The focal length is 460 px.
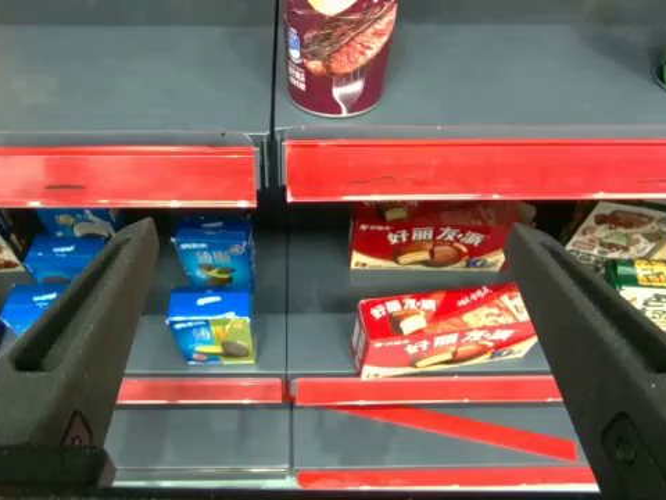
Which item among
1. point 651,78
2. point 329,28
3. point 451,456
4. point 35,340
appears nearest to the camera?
point 35,340

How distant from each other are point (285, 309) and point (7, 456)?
0.601 meters

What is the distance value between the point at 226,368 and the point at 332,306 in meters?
0.172

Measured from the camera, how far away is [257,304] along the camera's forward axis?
2.160ft

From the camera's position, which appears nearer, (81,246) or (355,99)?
(355,99)

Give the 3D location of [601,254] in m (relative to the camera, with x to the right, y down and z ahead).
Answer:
(0.375, 0.007, 0.665)

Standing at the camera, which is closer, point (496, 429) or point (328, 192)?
point (328, 192)

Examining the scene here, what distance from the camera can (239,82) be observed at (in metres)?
0.337

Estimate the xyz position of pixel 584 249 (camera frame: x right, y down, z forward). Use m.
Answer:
(0.348, -0.001, 0.658)

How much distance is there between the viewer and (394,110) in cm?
32.0

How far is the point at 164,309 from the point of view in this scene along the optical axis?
627mm

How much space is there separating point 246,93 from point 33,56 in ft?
0.566

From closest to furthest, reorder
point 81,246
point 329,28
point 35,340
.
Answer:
1. point 35,340
2. point 329,28
3. point 81,246

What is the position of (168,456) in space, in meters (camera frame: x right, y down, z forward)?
(-0.276, 0.344, 0.738)

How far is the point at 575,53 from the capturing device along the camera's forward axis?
0.366 metres

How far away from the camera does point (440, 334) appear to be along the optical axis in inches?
21.35

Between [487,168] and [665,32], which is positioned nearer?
[487,168]

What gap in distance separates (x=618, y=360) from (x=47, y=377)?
0.322 feet

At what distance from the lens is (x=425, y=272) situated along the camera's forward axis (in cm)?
69.9

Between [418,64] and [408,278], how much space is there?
38.9cm

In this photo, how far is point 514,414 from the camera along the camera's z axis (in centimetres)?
89.4

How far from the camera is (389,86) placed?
0.332m

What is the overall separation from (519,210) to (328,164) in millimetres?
440
